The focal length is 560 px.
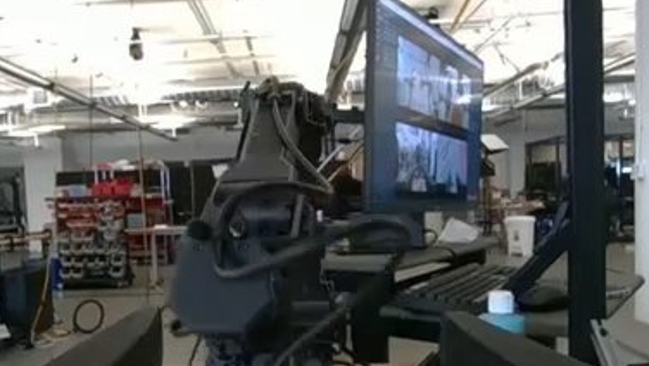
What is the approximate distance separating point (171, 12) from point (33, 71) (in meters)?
1.229

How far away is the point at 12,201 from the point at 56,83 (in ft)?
3.426

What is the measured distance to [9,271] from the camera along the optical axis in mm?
3409

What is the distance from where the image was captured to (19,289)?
338.5cm

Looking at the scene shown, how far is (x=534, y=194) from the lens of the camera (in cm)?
448.1

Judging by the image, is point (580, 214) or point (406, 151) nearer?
point (580, 214)

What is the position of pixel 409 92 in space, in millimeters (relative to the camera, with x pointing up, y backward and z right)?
(169, -1112, 157)

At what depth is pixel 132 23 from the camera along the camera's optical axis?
4.505m

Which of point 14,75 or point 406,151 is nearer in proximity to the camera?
point 406,151

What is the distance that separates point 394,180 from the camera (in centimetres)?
106.4

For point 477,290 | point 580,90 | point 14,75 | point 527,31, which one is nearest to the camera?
point 580,90

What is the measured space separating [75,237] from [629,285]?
405.5 cm

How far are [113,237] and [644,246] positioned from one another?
11.884 ft

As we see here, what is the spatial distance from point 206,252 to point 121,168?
14.540 feet

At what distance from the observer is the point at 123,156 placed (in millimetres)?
4628

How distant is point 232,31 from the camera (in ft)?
15.393

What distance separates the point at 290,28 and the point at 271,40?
0.200 meters

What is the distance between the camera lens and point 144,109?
15.302 ft

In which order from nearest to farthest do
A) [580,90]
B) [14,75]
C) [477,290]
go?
[580,90]
[477,290]
[14,75]

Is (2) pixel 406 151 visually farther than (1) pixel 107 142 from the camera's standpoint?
No

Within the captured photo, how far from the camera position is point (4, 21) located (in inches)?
167.81

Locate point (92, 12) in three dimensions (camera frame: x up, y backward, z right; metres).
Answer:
(1.366, -4.405, -1.867)

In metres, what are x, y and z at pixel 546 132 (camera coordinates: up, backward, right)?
(0.380, -4.630, 1.693)
